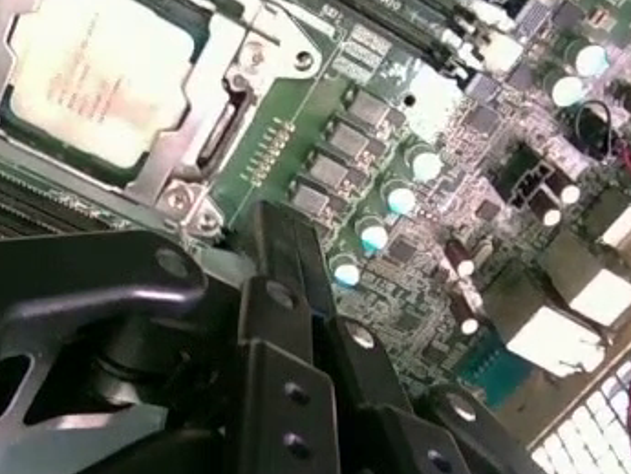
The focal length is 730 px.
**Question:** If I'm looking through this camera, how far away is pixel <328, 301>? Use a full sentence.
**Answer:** From the viewpoint of this photo, pixel <328, 301> is 133 millimetres away.

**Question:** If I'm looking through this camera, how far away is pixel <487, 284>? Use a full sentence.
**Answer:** From the viewpoint of this photo, pixel <487, 284> is 242 millimetres away.

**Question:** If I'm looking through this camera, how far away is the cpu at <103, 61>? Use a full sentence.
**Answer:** From the viewpoint of this photo, the cpu at <103, 61> is 190 millimetres away.

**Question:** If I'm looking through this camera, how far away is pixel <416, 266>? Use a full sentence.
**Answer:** From the viewpoint of this photo, pixel <416, 266> is 237 millimetres away.

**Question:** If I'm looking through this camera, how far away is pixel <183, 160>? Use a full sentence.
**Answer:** From the viewpoint of this photo, pixel <183, 160> is 206 millimetres away.

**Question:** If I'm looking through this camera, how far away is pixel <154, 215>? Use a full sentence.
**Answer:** From the viewpoint of this photo, pixel <154, 215> is 218 millimetres away.

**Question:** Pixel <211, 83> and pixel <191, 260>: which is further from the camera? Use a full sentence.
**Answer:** Between pixel <211, 83> and pixel <191, 260>, the more distant from the lens is pixel <211, 83>.

